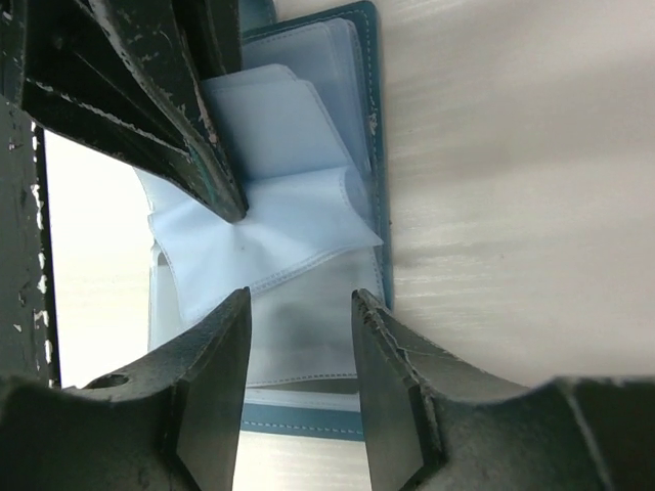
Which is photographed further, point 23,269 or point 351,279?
point 23,269

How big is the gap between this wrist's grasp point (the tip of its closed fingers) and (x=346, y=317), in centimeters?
2.0

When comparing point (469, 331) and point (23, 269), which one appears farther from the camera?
point (23, 269)

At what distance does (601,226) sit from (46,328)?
24.3cm

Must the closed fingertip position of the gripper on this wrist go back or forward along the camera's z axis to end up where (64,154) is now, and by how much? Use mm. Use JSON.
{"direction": "forward", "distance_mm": 66}

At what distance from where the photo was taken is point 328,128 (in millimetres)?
148

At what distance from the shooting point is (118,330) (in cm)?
20.0

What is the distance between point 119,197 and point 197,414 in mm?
160

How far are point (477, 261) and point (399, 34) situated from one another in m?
0.086

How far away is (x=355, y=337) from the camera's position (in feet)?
0.446

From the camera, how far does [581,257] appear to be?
139mm

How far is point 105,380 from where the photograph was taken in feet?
0.239

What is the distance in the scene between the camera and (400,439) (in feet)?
0.240

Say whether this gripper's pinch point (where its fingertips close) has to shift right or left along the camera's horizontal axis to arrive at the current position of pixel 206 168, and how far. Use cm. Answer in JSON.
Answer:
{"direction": "left", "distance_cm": 3.0}

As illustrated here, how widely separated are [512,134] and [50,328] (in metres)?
0.225

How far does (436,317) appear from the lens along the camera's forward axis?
15.3cm

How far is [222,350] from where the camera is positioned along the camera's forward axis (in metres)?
0.094

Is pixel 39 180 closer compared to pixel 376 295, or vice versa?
pixel 376 295

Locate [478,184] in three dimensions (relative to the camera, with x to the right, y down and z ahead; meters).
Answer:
(0.050, -0.020, 0.150)

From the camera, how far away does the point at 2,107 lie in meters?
0.231

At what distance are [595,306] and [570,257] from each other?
0.053 feet

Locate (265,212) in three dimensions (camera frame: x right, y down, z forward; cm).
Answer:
(-2.3, -1.2, 16.1)

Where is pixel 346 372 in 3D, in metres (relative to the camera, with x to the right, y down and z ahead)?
(0.007, 0.046, 0.158)

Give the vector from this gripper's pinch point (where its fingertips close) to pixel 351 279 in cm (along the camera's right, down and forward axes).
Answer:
(1.8, -0.5, 0.8)
